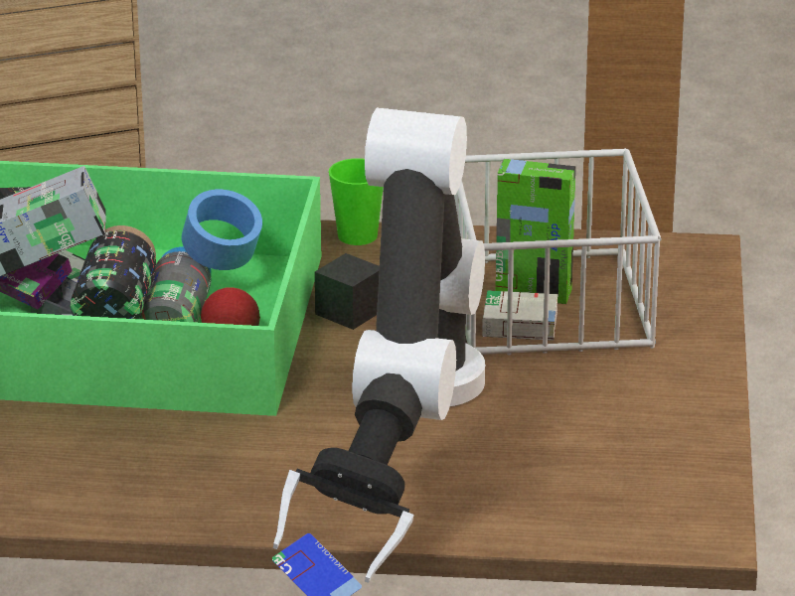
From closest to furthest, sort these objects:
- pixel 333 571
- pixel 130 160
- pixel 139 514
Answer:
pixel 333 571 < pixel 139 514 < pixel 130 160

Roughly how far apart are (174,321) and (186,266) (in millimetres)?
218

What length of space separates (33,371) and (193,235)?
0.293 m

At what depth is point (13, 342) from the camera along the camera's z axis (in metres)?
3.414

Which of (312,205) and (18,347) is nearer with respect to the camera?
(18,347)

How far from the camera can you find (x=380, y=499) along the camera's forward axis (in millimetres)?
3041

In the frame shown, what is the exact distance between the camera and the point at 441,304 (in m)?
3.380

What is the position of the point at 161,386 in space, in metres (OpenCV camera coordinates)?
(-0.285, 0.107, 3.422)

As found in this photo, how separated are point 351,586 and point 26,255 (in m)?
0.790

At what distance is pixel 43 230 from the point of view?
3533 millimetres

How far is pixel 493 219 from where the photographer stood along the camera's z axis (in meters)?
5.524

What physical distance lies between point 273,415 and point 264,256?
394 millimetres

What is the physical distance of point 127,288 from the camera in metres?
3.452

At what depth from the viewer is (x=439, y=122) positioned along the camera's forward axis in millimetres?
3172

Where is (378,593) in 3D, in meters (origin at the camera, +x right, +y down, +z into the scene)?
(-0.030, 0.463, 4.442)

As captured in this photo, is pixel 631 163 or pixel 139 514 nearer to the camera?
pixel 139 514

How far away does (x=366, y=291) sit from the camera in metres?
3.599
